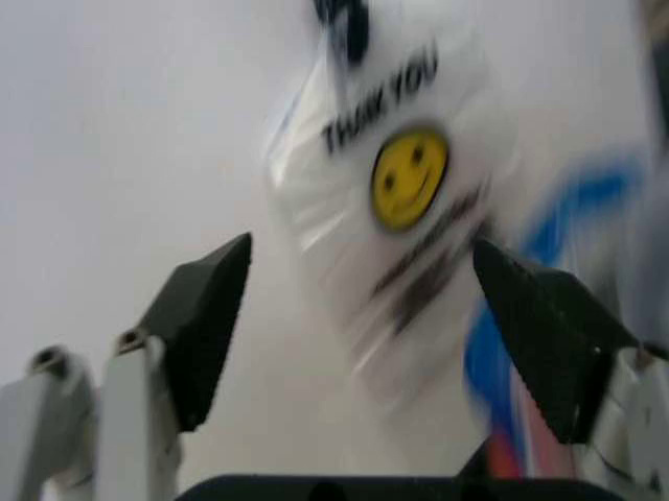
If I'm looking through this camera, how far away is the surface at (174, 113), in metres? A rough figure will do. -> 0.37 metres
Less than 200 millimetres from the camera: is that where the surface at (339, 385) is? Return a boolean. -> False
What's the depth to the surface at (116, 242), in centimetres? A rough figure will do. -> 37 centimetres
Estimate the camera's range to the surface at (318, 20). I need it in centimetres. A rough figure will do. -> 36 centimetres
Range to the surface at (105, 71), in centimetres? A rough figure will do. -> 35 centimetres
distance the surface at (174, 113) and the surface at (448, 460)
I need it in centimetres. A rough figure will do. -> 52 centimetres
